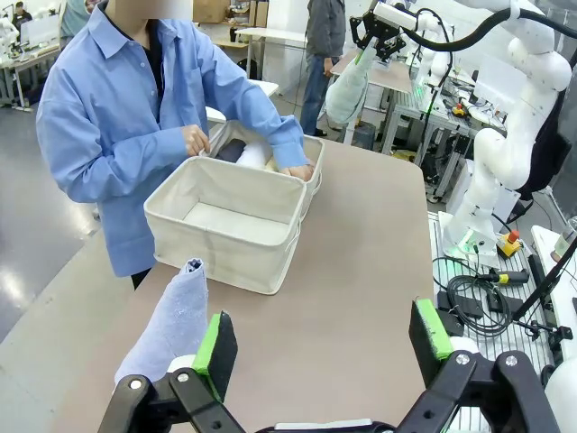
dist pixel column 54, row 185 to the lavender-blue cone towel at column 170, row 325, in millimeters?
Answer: I'd say 2561 millimeters.
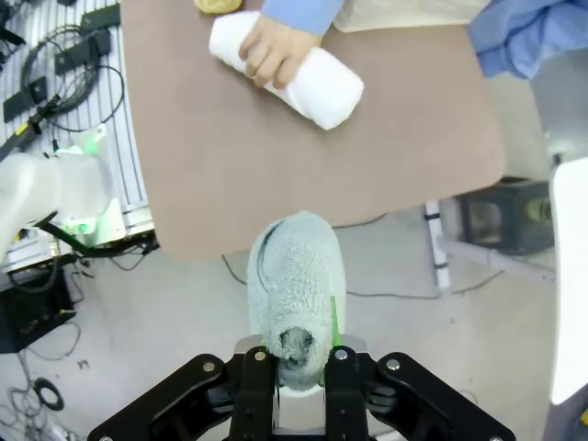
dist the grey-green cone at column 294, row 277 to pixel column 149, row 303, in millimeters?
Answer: I'd say 1450 millimeters.
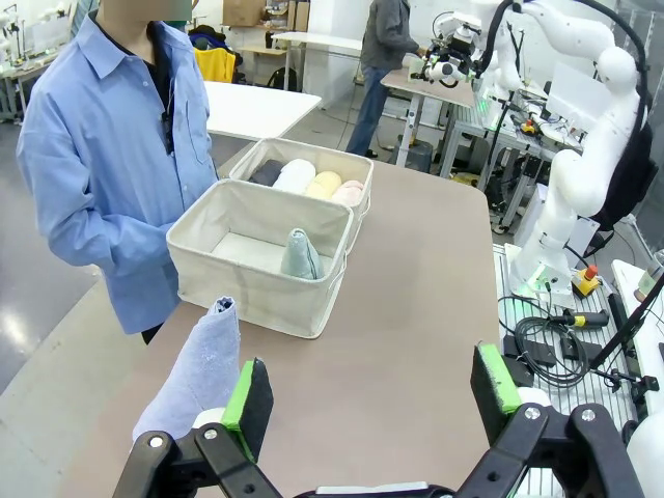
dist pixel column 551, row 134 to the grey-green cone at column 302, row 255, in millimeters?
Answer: I'd say 2148 millimeters.
